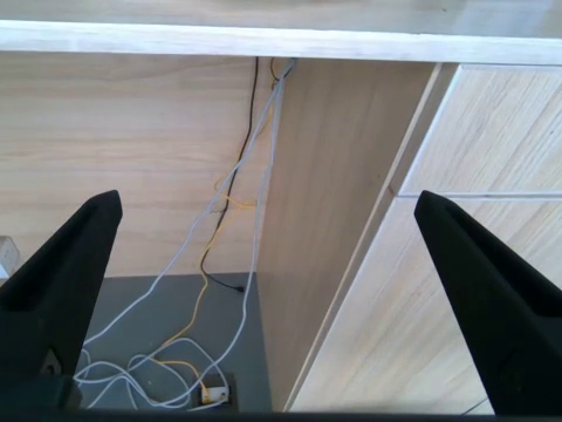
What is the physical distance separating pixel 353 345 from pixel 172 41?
502 millimetres

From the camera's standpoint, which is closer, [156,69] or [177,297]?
[156,69]

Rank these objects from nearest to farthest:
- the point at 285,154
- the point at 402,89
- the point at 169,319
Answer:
the point at 402,89, the point at 285,154, the point at 169,319

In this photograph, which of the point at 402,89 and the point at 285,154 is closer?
the point at 402,89

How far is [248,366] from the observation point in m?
1.045

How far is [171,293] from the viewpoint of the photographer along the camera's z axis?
1.137m

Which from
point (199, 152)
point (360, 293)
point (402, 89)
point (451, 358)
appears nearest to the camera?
point (402, 89)

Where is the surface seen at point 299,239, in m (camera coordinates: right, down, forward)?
(0.031, 0.054, 0.706)

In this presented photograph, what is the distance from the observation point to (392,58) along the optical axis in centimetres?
29.5

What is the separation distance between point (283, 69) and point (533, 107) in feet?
1.526

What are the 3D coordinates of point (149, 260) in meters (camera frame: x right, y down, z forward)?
(-0.400, 0.154, 1.132)

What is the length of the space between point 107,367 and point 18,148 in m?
0.602

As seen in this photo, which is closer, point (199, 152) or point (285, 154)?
point (285, 154)

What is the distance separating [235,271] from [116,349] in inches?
16.31

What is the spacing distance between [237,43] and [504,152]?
0.279m

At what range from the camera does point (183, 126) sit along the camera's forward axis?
2.724 feet

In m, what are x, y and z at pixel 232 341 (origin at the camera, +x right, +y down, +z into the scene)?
(-0.140, 0.373, 1.075)

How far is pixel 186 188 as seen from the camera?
95.4 centimetres

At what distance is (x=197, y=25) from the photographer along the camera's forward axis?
250 mm

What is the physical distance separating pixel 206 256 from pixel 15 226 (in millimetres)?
530

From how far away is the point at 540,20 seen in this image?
30.3 cm

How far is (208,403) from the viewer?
38.22 inches

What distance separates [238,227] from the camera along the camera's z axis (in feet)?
3.527
